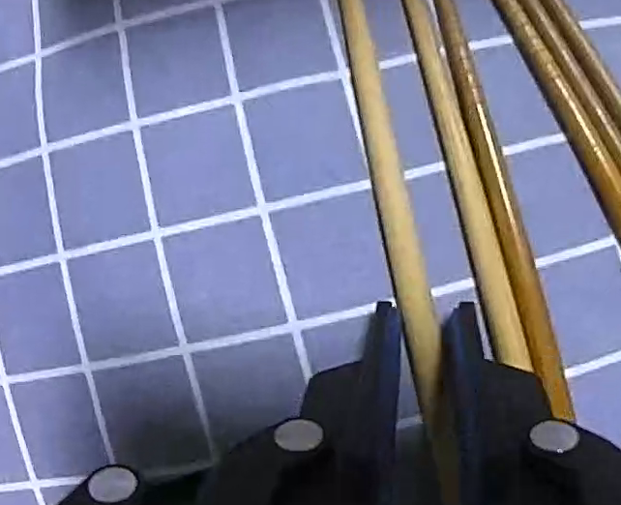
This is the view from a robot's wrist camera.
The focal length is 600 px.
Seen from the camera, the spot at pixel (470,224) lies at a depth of 13.0 cm.
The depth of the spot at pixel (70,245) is 14.0 cm.
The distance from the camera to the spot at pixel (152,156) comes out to 14.0 cm.
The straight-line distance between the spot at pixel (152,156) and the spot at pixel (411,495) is 10.0 cm.
